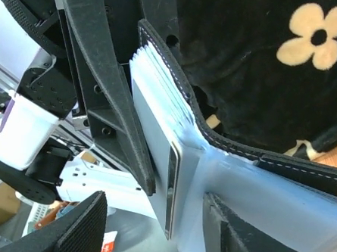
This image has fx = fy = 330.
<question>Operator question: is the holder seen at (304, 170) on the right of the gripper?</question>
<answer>Yes.</answer>
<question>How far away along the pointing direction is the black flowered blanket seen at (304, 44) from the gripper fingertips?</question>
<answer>31.5cm.</answer>
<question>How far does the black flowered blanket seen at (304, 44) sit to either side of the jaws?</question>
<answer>18.7cm to the right.</answer>
